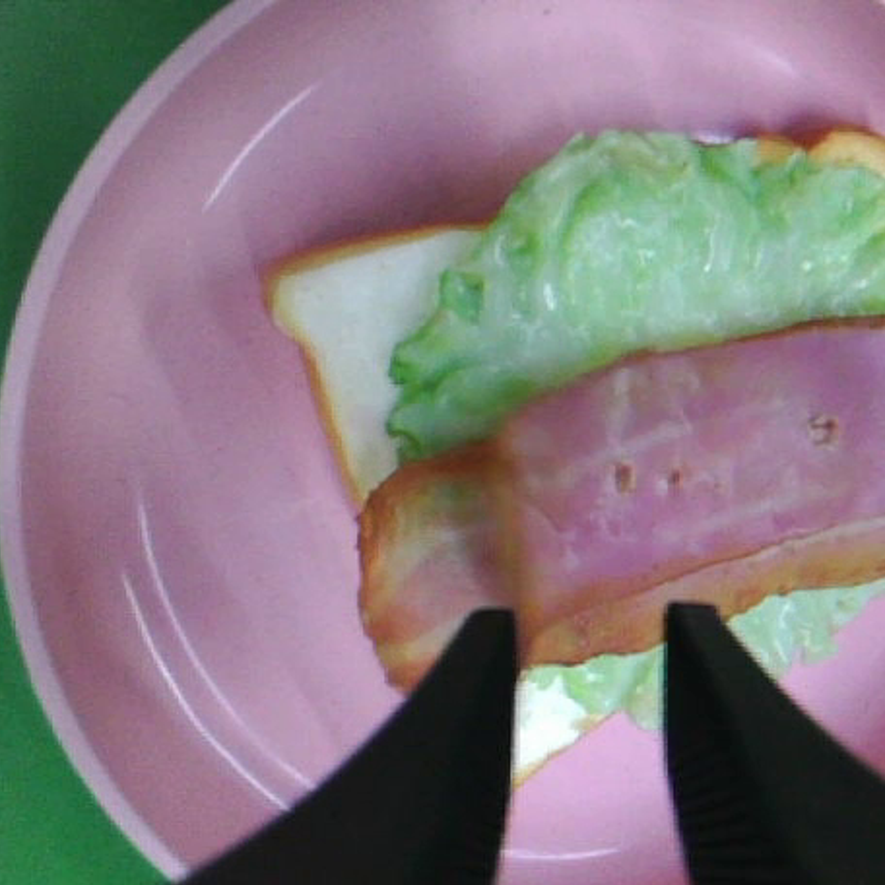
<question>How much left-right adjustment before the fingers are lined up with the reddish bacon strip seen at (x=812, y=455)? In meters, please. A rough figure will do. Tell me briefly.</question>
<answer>Close to 0.05 meters to the right.</answer>
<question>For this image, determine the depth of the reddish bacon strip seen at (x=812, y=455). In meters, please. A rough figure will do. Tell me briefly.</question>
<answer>Close to 0.19 meters.</answer>
